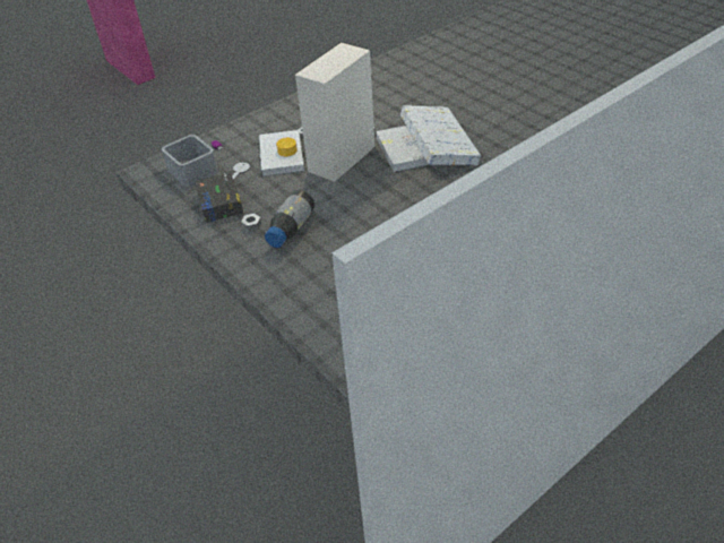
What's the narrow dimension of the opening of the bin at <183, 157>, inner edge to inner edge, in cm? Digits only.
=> 5.9
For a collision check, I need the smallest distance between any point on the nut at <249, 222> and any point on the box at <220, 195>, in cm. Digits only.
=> 2.3
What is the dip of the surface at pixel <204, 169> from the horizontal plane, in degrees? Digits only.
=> 90
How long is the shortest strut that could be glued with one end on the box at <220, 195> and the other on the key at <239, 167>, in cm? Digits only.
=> 1.0
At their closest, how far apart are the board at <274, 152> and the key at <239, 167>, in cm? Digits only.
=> 2.2
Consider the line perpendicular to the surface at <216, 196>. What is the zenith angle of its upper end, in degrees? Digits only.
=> 0
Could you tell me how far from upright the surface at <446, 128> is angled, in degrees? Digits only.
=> 77
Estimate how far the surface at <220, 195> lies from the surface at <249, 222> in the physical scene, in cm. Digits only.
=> 6.9
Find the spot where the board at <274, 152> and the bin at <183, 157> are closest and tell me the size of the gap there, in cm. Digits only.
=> 7.7
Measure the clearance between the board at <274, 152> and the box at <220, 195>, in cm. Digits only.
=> 5.3
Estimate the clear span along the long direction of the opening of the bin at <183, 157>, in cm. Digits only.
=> 6.8
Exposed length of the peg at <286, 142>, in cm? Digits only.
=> 1.8
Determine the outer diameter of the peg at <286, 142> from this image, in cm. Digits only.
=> 3.6
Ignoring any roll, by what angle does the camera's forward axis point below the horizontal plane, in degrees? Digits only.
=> 43
